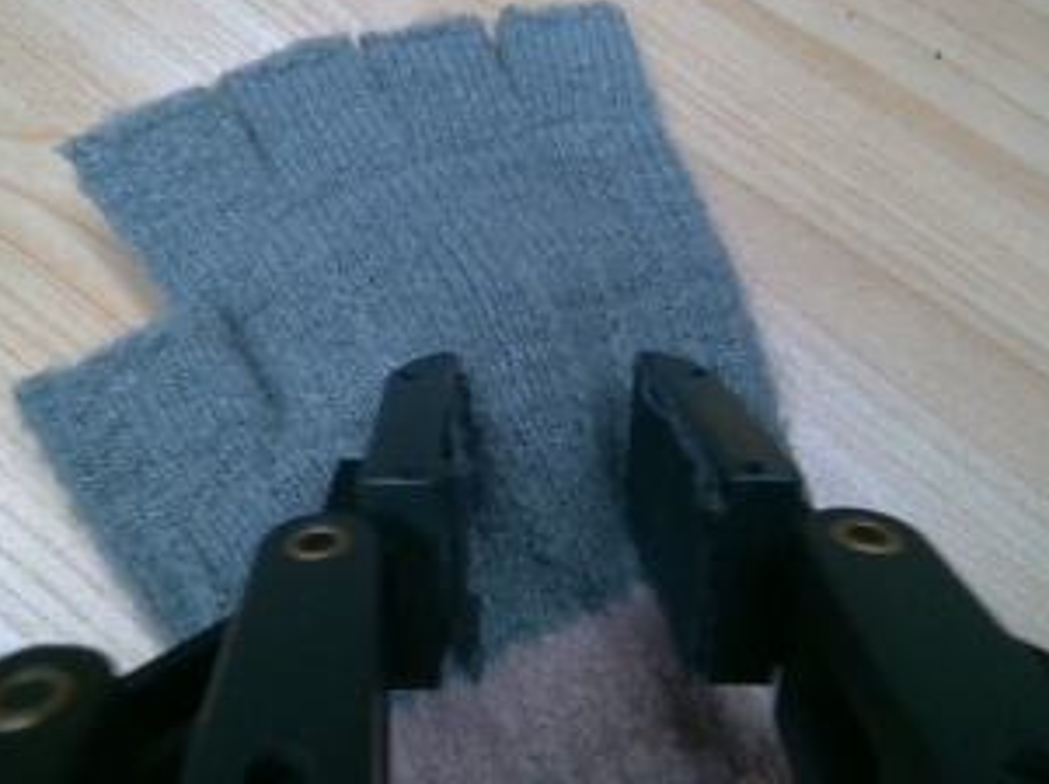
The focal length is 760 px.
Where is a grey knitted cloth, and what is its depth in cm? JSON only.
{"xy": [412, 196], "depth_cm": 10.8}
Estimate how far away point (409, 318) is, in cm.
10.0
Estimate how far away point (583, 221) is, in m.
0.11
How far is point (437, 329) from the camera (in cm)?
9.9
